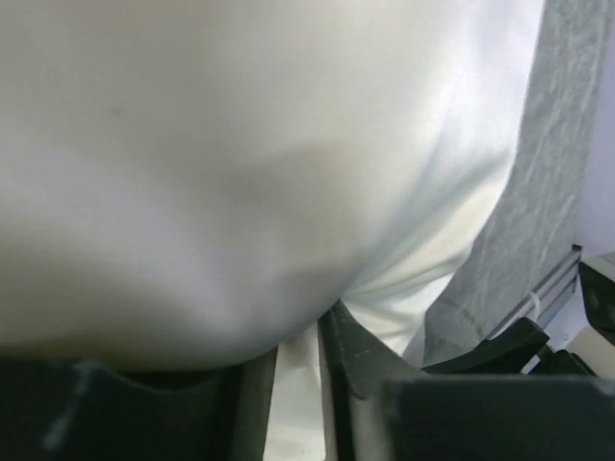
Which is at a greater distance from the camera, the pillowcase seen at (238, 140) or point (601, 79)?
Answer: Point (601, 79)
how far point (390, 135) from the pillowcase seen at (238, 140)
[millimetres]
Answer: About 42 millimetres
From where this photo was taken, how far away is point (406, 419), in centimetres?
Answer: About 3.9 centimetres
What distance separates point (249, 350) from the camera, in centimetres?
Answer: About 9.1 centimetres
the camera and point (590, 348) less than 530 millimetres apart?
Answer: Yes
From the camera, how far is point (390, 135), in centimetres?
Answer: About 11.5 centimetres
